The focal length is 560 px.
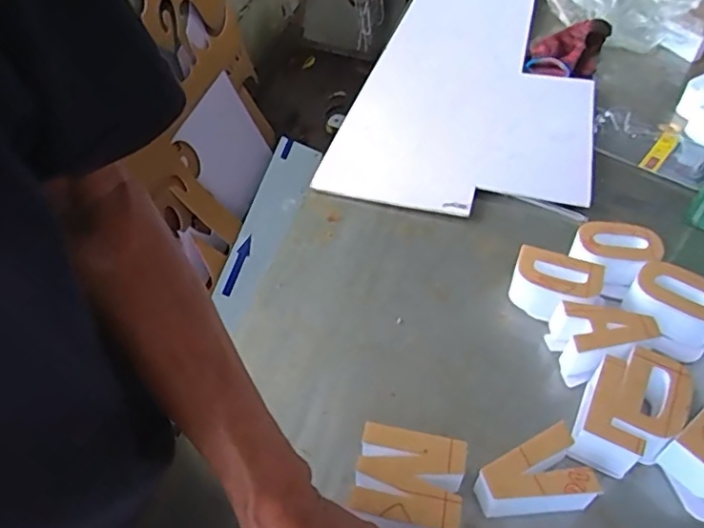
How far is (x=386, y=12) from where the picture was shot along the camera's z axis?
85.03 inches

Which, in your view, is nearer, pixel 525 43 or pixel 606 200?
pixel 606 200

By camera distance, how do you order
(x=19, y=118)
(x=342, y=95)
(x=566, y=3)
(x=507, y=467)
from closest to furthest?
1. (x=19, y=118)
2. (x=507, y=467)
3. (x=566, y=3)
4. (x=342, y=95)

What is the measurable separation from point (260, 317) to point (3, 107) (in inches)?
14.97

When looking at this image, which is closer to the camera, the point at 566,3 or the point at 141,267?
the point at 141,267

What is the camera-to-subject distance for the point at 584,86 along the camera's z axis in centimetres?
83.5

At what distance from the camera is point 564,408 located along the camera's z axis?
1.711 feet

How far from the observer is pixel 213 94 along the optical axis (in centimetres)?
179.0

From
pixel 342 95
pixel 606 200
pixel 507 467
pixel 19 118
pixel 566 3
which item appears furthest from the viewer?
pixel 342 95

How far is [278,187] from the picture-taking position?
1.849 meters

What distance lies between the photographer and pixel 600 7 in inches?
37.66

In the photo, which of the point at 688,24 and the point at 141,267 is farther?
the point at 688,24

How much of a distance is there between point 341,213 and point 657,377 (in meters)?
0.375

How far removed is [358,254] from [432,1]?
2.277ft

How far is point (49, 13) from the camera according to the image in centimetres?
23.4

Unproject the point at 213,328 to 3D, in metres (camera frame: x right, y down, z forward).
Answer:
(-0.088, 0.041, 0.355)

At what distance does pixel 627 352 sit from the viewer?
508 mm

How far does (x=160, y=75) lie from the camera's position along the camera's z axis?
0.963 feet

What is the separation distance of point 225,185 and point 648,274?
151.9 cm

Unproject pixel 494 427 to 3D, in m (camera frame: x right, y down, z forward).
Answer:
(0.130, 0.149, 0.513)

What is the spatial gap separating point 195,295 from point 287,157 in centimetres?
156.6

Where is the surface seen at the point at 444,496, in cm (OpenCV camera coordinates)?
(6.9, 17.4, 42.2)

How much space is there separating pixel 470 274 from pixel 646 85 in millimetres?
536
